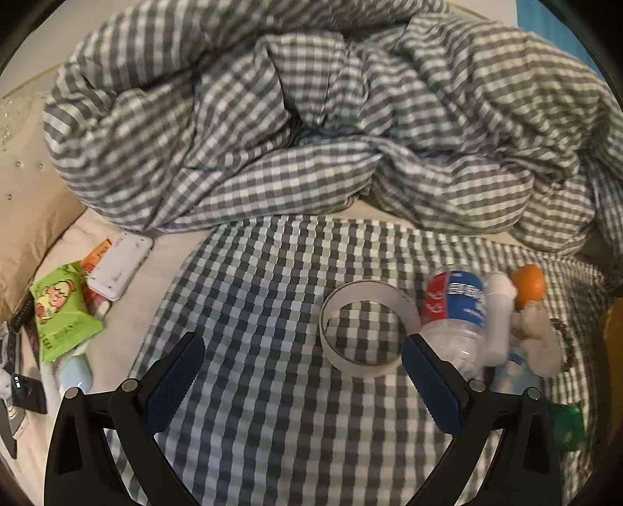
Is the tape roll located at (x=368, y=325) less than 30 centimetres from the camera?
yes

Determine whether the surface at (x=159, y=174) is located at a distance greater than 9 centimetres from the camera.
yes

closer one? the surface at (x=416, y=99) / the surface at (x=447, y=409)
the surface at (x=447, y=409)

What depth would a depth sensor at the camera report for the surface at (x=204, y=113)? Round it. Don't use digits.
twenty-one centimetres

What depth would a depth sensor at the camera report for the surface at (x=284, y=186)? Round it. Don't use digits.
twenty-six centimetres

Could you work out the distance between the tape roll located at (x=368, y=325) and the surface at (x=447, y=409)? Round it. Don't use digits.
fifteen centimetres

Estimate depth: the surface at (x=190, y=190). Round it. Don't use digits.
twenty-five centimetres

